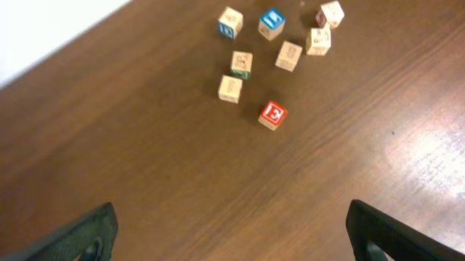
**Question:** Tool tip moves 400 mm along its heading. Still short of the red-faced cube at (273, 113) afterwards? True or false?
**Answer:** false

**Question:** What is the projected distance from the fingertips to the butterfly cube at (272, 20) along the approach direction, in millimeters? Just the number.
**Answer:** 346

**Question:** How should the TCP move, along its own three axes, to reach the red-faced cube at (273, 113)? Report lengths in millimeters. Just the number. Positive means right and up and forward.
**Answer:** +59, -57, +252

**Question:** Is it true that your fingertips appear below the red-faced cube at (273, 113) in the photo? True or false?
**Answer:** true

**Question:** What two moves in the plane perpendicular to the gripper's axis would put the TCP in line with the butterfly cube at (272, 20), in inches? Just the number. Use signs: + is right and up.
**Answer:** +2.4, +2.6

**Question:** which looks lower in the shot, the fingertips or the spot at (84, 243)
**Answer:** the spot at (84, 243)

